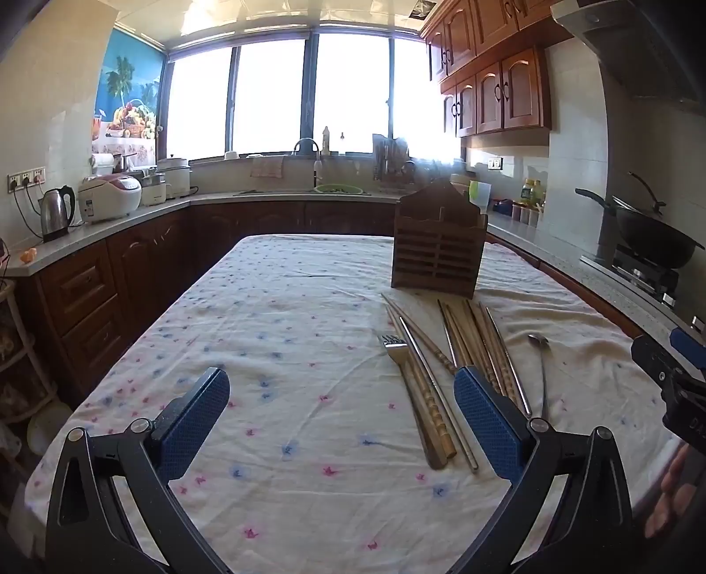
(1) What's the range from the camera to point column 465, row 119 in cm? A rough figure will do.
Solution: approximately 140 cm
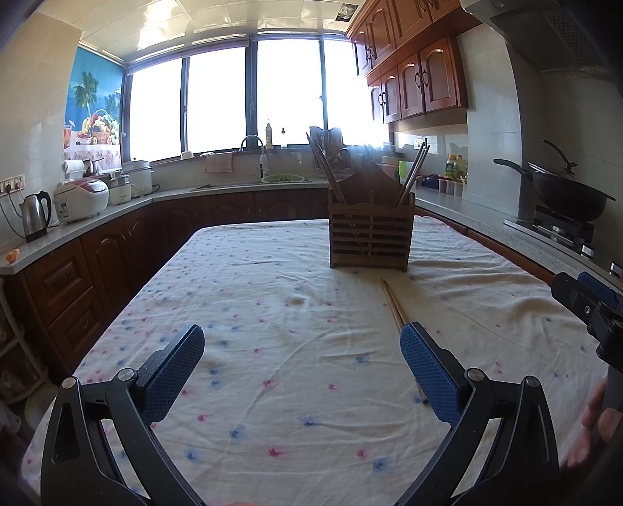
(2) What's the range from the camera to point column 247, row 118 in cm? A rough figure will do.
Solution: approximately 187 cm
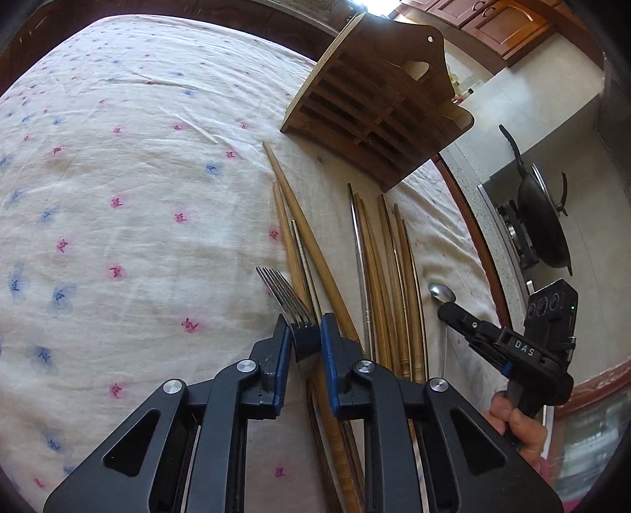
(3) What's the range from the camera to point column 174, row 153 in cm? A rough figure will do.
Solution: approximately 13 cm
